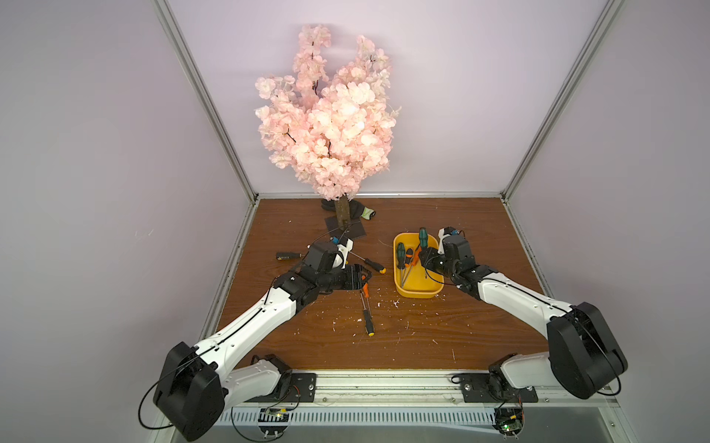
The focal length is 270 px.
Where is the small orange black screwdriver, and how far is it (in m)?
(408, 255), 1.002 m
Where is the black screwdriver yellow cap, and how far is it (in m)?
(383, 270), 0.966 m
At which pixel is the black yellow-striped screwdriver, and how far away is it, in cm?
(370, 329), 83.2 cm
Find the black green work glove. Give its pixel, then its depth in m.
(357, 210), 1.153 m
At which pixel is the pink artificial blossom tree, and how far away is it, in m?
(334, 132), 0.626 m
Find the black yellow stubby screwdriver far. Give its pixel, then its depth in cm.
(280, 257), 100.4 cm
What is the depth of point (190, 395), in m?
0.396
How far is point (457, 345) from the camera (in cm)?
82.0
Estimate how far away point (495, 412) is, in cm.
71.1
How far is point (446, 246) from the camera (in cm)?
69.7
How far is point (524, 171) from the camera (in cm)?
111.5
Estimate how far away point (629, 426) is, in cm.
69.3
